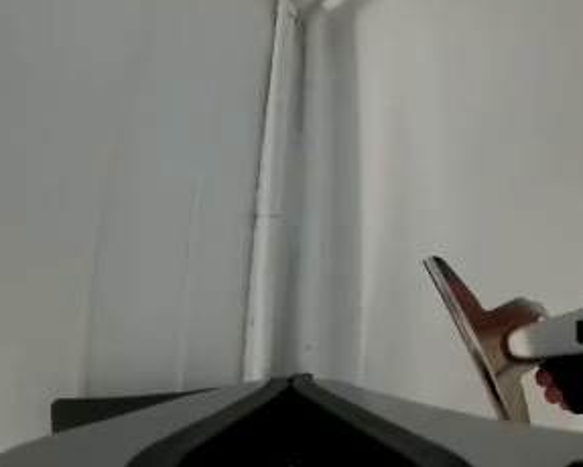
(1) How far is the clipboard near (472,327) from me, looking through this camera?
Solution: 216 mm
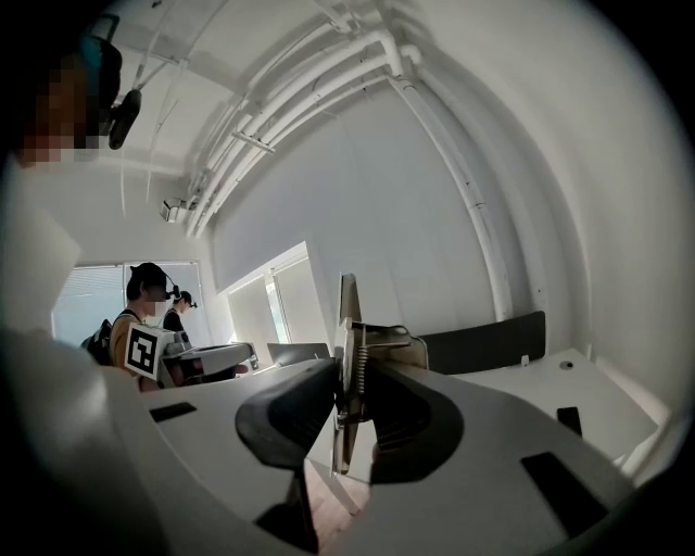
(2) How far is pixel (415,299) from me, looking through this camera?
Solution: 885 mm
